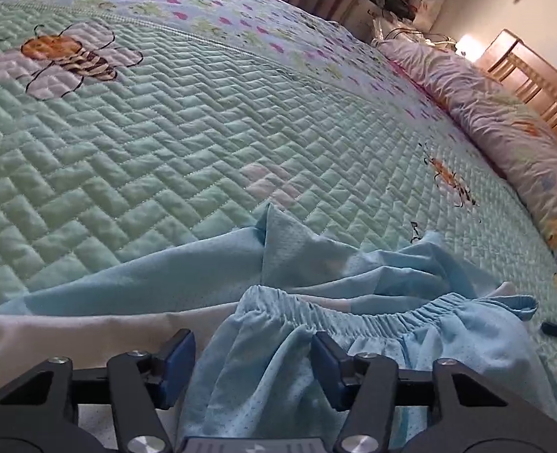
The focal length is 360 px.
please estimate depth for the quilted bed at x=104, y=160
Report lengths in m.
0.204

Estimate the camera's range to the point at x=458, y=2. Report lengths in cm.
171.7

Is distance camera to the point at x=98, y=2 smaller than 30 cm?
No

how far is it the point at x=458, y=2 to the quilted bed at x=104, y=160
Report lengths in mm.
2370

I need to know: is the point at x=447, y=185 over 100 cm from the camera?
No

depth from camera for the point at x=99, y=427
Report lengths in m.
0.104

